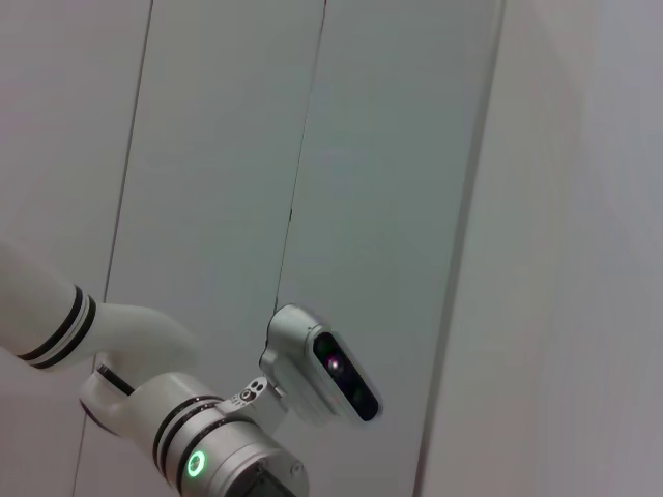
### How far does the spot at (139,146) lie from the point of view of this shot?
~1.28 meters

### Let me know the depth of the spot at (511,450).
~0.90 meters

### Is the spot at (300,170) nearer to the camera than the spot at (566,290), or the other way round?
the spot at (566,290)

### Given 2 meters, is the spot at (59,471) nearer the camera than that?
yes

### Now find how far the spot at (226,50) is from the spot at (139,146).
~0.26 meters

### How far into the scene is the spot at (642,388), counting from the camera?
~0.65 meters

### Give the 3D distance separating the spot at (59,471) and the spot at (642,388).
~1.16 meters

